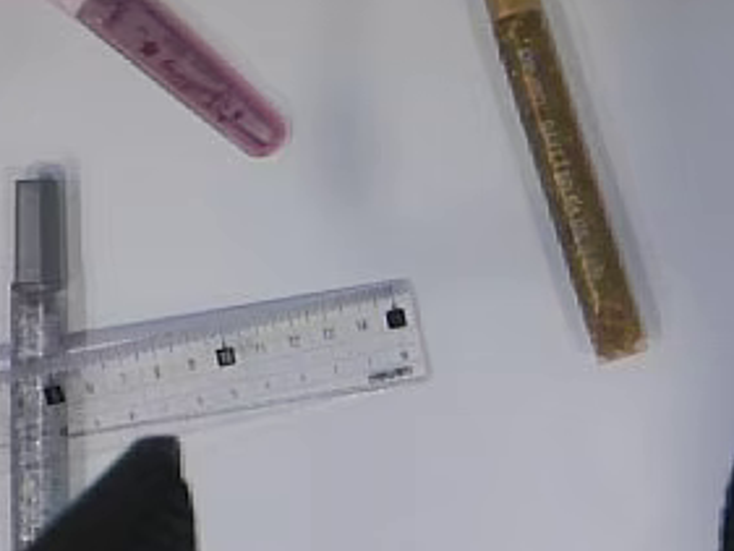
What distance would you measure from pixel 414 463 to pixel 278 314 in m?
0.058

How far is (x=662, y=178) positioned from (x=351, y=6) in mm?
101

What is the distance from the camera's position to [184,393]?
0.384 metres

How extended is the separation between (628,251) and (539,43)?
64mm

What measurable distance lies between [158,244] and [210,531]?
0.087 meters

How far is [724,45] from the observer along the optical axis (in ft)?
1.129

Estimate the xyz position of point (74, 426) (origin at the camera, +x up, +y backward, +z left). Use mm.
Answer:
(-44, -391, 86)

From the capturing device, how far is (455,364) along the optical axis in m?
0.370

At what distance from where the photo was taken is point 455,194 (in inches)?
14.36

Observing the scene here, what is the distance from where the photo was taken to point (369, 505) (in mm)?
379

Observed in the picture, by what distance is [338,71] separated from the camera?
36.8 centimetres

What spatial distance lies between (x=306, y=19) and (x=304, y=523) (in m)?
0.147

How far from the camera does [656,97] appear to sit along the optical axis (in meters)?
0.350

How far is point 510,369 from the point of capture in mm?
366

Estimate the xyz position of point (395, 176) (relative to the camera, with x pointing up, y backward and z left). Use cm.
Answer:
(2.9, -36.8, -0.8)

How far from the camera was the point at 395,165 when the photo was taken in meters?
0.368

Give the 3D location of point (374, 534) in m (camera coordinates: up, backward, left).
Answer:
(-0.075, -0.379, -0.003)

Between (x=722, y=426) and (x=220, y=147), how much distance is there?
0.540 ft
